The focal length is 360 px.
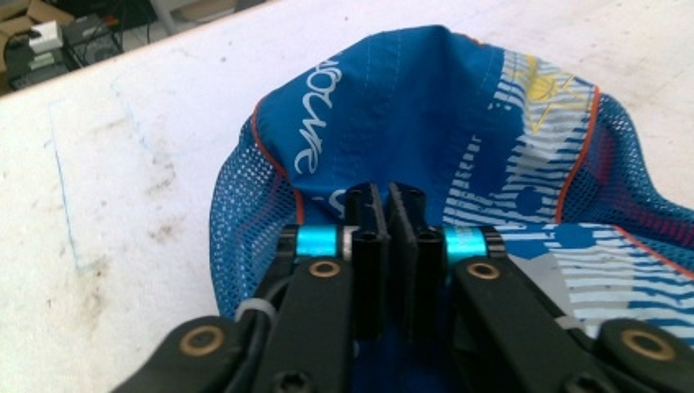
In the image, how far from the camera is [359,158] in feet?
0.485

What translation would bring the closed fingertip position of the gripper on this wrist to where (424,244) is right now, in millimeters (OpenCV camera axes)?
(8, 4, -33)

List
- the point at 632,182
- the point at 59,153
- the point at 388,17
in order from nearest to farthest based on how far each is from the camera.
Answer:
the point at 632,182, the point at 59,153, the point at 388,17

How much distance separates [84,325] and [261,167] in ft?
0.351

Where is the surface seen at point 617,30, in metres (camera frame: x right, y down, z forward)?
(0.208, -0.127, 0.271)

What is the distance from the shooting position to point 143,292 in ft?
0.525

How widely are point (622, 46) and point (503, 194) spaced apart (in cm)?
19.5

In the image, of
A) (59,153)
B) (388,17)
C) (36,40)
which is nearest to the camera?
(59,153)

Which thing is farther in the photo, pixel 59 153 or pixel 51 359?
pixel 59 153

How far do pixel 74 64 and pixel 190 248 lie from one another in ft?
4.798

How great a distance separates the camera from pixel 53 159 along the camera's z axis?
0.796 ft

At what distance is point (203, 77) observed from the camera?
0.983 ft

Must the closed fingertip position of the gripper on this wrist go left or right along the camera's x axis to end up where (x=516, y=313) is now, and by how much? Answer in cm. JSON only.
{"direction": "right", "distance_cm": 1.9}

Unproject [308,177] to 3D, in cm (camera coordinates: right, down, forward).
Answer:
(-1.4, -0.7, 13.1)

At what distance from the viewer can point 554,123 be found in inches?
5.99

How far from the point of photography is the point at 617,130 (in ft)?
0.485

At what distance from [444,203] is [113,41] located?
161.4 centimetres

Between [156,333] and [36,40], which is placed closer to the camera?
[156,333]

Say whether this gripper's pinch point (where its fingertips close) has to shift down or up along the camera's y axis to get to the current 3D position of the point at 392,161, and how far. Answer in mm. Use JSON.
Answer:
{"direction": "up", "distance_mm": 23}

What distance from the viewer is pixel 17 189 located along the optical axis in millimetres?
224

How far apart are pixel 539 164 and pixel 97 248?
216mm

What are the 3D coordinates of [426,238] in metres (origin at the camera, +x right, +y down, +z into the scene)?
(0.019, 0.010, 0.084)

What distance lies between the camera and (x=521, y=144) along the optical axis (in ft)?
0.495

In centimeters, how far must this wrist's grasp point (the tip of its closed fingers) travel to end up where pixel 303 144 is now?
4.0

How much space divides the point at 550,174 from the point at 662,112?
11.5 cm

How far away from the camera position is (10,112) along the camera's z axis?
29.9 cm

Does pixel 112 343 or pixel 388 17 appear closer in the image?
pixel 112 343
